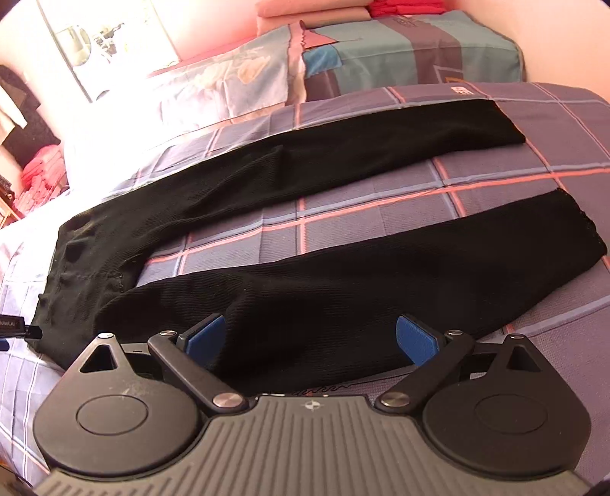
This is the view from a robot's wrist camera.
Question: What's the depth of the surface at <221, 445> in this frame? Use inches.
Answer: 1.7

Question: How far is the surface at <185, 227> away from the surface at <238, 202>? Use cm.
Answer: 8.1

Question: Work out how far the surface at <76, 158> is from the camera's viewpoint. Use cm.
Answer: 87.2

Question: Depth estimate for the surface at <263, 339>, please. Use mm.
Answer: 223

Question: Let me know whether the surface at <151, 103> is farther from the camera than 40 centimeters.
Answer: Yes.

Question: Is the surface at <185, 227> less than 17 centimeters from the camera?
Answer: No.

